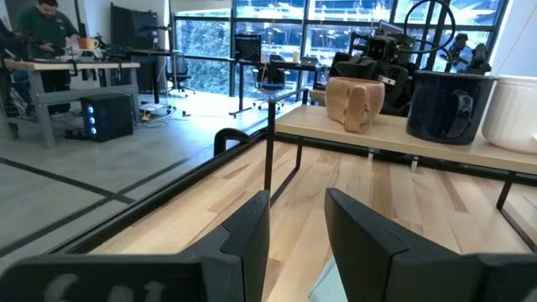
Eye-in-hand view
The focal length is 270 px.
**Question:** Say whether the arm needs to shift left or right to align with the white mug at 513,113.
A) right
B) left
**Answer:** A)

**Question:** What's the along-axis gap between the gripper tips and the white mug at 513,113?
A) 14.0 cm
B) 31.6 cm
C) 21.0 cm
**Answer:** C)

